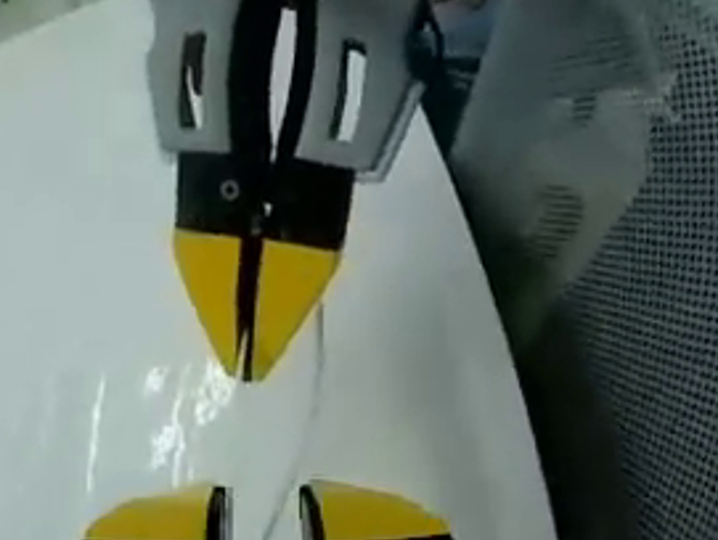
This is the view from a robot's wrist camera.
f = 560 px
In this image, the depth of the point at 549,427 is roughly 25.3 cm.
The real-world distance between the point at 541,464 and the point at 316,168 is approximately 18.3 cm.
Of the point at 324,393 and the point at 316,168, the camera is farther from the point at 324,393.
